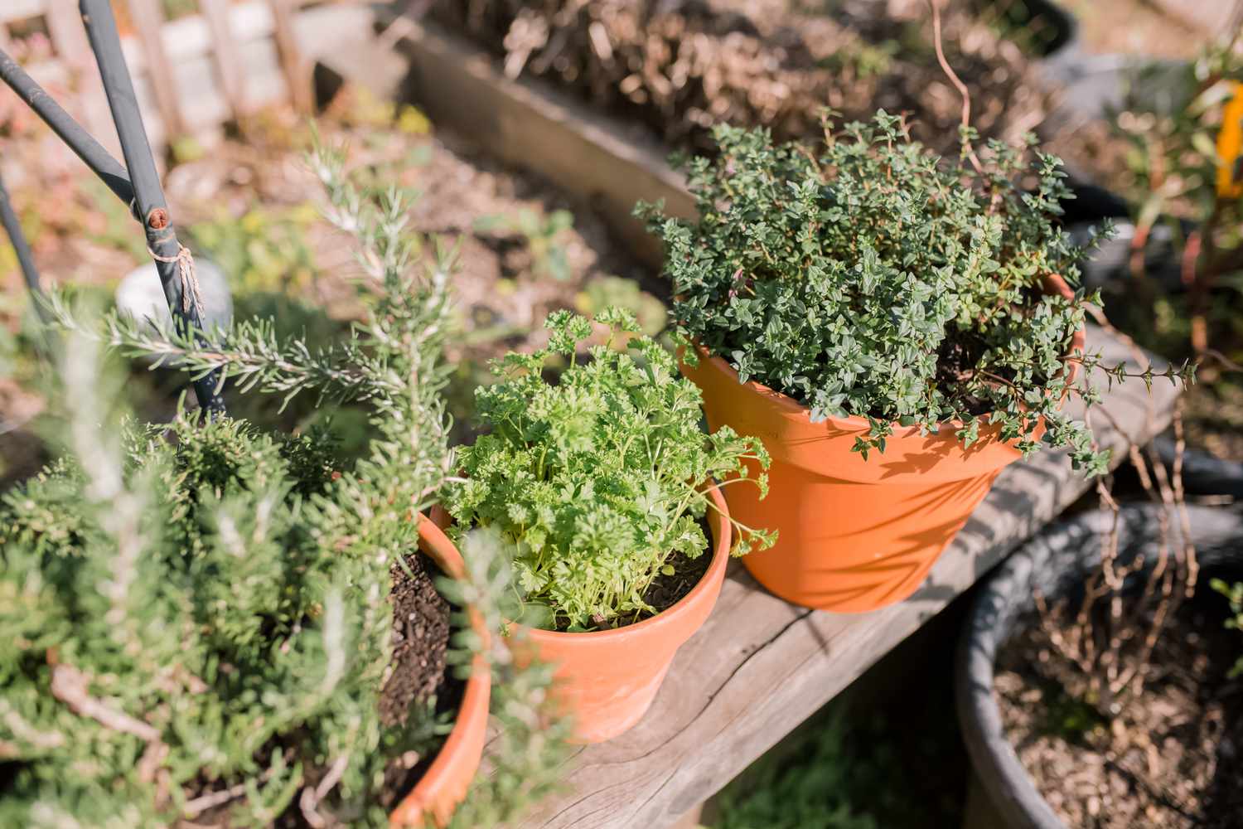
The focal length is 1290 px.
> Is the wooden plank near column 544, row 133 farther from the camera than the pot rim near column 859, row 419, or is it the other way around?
The wooden plank
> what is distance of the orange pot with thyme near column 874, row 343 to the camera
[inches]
28.7 inches
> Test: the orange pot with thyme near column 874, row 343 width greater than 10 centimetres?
Yes
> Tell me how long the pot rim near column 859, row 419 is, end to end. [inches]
8.7 inches
